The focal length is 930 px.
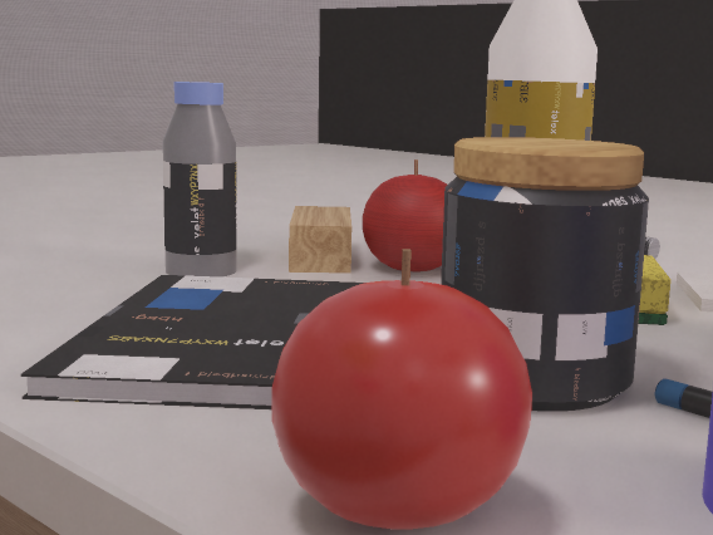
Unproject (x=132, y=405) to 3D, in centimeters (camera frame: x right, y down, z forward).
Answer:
(-8.7, 5.3, 36.5)

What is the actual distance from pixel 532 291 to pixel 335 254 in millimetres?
274

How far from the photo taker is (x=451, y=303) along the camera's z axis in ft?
0.834

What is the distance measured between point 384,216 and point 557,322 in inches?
10.08

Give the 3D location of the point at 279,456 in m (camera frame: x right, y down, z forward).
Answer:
(-0.026, 0.064, 0.318)

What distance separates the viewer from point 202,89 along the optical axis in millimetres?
573

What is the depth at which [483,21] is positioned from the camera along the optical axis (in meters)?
1.469

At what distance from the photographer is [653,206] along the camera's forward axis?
3.226 feet

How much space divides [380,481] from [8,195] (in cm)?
79.8

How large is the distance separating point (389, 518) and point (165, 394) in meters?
0.147

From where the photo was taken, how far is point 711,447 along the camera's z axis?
0.919 feet

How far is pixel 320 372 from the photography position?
0.800 ft

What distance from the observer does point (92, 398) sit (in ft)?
1.208

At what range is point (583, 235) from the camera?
34.3cm
